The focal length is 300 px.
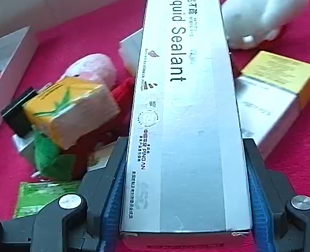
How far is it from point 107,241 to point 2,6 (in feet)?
1.836

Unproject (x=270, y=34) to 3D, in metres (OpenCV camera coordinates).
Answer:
(0.105, -0.082, 0.247)

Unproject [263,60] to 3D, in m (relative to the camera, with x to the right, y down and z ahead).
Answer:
(0.088, -0.052, 0.228)

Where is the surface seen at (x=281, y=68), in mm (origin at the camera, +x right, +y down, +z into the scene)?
(98, -42, 214)

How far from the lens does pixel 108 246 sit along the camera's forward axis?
7.9 centimetres

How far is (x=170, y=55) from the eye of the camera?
0.133 metres

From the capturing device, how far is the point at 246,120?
196 millimetres

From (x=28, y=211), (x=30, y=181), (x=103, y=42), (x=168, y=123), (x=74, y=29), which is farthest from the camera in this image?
(x=74, y=29)

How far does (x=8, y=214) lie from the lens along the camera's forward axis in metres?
0.251

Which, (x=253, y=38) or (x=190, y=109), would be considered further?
(x=253, y=38)

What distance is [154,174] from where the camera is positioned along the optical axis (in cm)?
10.1

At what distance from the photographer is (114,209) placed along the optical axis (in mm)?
88

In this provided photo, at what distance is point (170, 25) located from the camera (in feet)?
0.477

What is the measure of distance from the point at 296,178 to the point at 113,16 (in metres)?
0.376

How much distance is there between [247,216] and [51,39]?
48.2cm

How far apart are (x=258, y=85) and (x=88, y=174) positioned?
15.8 cm

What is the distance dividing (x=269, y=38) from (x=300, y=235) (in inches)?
8.72

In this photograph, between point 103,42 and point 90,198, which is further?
point 103,42

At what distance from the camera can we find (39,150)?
0.227 meters

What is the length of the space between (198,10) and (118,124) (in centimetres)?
12.2

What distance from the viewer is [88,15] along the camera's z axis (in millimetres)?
498

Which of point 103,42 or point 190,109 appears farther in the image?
point 103,42

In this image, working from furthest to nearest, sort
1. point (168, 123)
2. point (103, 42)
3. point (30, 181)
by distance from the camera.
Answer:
point (103, 42), point (30, 181), point (168, 123)
